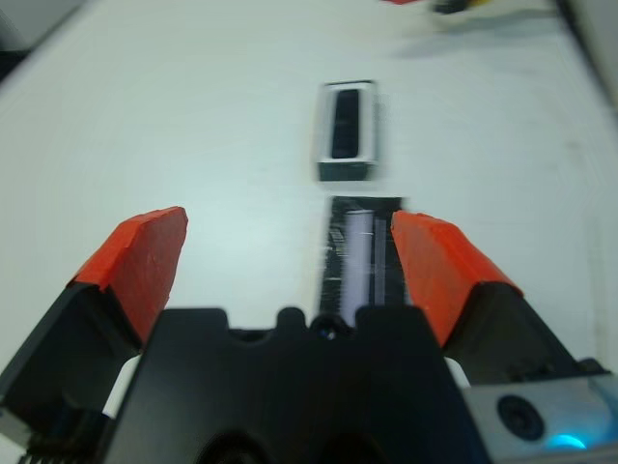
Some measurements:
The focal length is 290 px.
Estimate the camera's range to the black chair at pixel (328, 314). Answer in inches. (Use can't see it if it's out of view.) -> can't see it
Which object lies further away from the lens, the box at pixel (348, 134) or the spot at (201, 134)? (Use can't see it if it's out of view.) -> the spot at (201, 134)
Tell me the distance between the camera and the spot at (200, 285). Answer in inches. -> 8.6 inches
